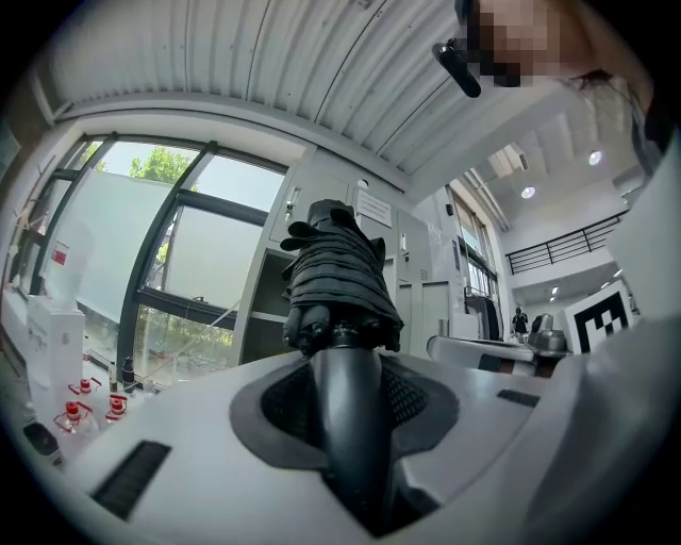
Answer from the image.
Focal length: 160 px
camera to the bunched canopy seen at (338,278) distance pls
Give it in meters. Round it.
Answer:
~0.1 m
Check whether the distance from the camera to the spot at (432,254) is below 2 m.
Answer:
Yes
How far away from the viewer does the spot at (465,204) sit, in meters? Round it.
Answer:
~4.0 m
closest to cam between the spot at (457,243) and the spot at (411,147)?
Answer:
The spot at (411,147)
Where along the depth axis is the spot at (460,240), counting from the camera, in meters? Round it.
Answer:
~2.7 m
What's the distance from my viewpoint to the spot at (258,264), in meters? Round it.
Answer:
~0.5 m
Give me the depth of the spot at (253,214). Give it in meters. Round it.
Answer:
~1.2 m
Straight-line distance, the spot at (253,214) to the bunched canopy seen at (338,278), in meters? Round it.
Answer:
~1.4 m
